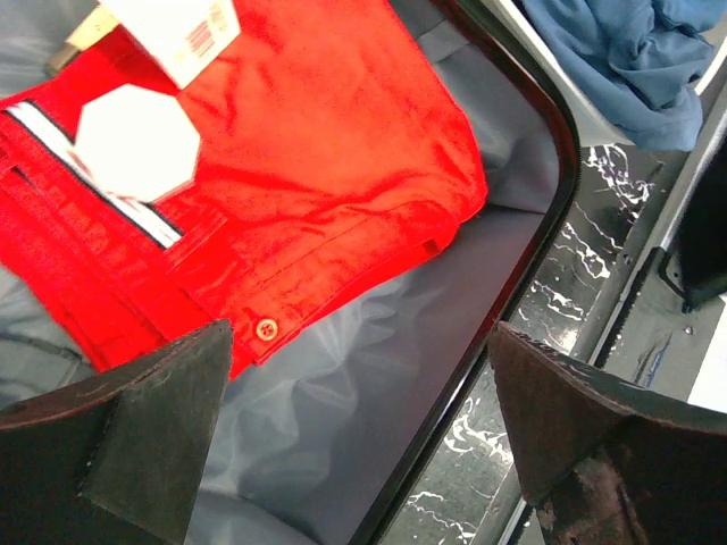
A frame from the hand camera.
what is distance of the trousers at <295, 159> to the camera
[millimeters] approx. 312 mm
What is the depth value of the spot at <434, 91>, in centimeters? approx. 31.8 cm
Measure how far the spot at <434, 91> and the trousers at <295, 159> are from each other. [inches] approx. 4.4 in
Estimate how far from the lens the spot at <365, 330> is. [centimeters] approx. 35.3 cm
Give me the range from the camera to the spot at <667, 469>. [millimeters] approx. 63 mm
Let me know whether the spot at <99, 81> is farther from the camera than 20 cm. yes
